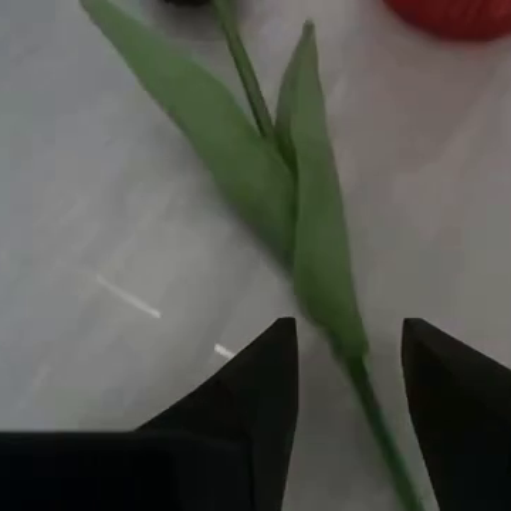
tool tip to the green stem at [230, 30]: 10 centimeters
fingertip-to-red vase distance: 11 centimeters
